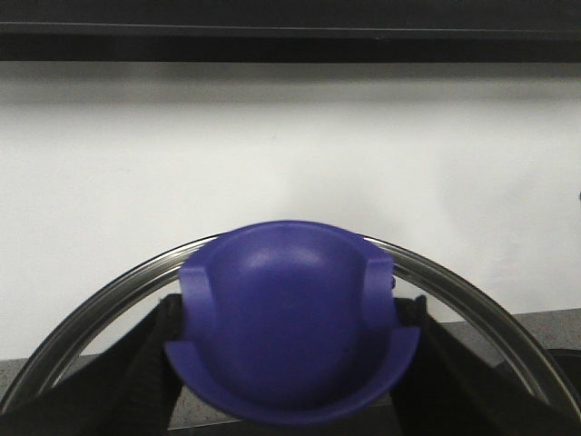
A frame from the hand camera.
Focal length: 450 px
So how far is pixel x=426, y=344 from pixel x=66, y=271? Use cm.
39.9
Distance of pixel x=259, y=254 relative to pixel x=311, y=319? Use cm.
2.3
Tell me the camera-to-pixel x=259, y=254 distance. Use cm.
12.6
